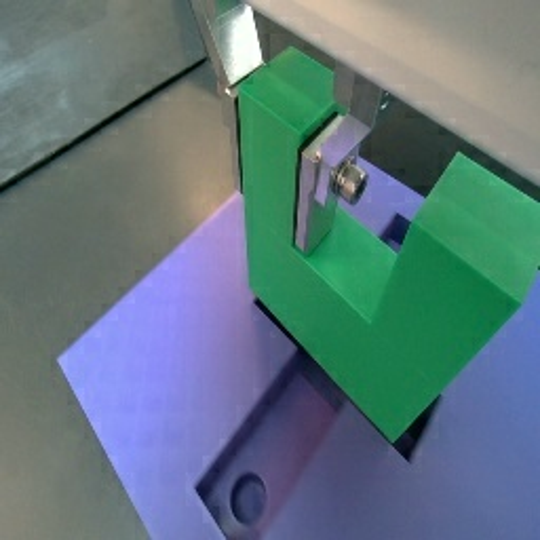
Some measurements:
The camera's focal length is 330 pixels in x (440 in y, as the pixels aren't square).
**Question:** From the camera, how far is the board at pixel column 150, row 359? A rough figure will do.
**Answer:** The distance between the camera and the board at pixel column 150, row 359 comes out to 19 cm.

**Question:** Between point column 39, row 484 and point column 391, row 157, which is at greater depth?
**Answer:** Comparing point column 39, row 484 with point column 391, row 157, the object at greater depth is point column 391, row 157.

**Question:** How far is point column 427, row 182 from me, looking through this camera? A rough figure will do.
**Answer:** By my estimate, point column 427, row 182 is 30 cm from the camera.

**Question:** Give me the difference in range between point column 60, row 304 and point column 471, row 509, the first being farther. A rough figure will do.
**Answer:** Along the viewing axis, point column 60, row 304 lies beyond point column 471, row 509 by 13 cm.

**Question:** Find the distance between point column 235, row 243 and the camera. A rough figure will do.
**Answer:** Point column 235, row 243 sits 23 cm from the camera.

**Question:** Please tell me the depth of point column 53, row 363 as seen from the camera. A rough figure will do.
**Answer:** Seen from the camera, point column 53, row 363 lies at a depth of 25 cm.

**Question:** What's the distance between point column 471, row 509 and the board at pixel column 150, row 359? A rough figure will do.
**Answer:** As the crow flies, point column 471, row 509 to the board at pixel column 150, row 359 is 17 cm.

